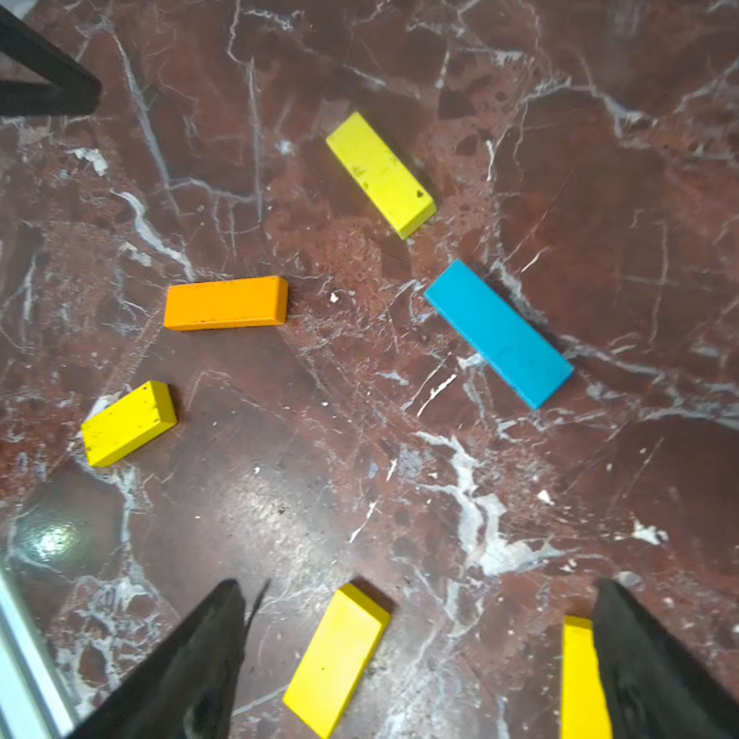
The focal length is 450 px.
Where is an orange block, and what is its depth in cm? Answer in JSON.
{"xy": [246, 301], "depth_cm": 29.8}
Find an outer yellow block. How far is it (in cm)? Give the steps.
Location: (136, 417)
Opposite edges: (86, 450), (170, 398)
Apparent span = √((170 - 86)² + (450 - 398)²) = 99 px
Real span ≈ 6.5 cm
Depth = focal length · real span / apparent span = 450 · 6.5 / 99 = 29.5 cm
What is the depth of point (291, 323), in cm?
30.2
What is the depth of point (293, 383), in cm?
29.1
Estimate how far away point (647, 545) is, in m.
0.22
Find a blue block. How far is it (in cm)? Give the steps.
Location: (524, 359)
Opposite edges: (440, 275), (555, 390)
Apparent span = √((555 - 440)² + (390 - 275)²) = 163 px
Real span ≈ 8.9 cm
Depth = focal length · real span / apparent span = 450 · 8.9 / 163 = 24.6 cm
